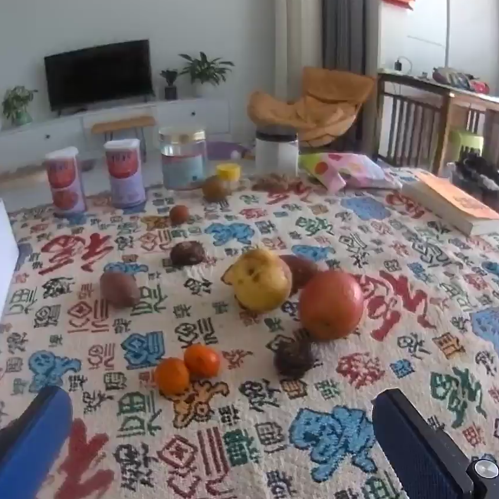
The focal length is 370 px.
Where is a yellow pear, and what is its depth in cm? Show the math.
Pixel: (262, 280)
Endpoints: (238, 258), (282, 303)
Apparent size = sqrt((282 - 238)^2 + (303 - 258)^2) = 63 px
Physical size ≈ 6.7 cm
Depth = focal length * physical size / apparent size = 370 * 6.7 / 63 = 39.3 cm
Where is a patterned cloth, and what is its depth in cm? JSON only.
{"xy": [252, 493], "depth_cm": 23.4}
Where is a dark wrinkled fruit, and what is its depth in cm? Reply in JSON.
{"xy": [187, 253], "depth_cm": 46.9}
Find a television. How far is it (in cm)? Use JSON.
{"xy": [108, 72], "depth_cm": 245.1}
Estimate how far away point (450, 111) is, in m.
1.589
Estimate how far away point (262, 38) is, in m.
2.543
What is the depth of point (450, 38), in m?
1.999
